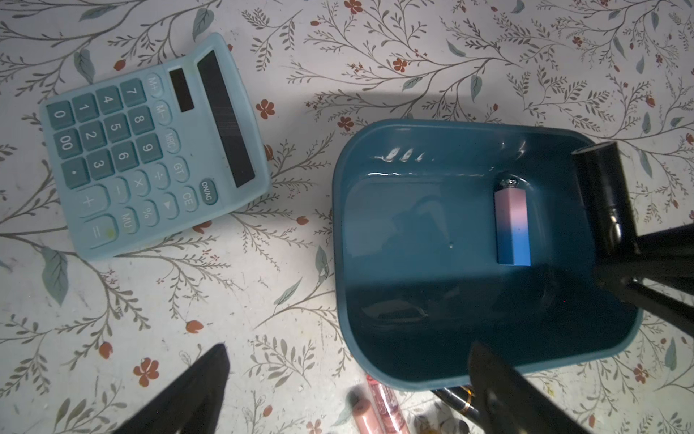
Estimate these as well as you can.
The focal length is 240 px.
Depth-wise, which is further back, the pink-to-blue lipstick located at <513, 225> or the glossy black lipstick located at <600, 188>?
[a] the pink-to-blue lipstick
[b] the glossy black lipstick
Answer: [a]
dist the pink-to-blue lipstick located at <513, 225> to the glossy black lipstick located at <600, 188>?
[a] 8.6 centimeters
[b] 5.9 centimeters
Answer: [a]
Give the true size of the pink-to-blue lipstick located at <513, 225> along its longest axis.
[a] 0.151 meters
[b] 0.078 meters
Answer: [b]
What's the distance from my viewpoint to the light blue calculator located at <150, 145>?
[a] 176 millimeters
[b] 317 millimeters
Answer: [a]
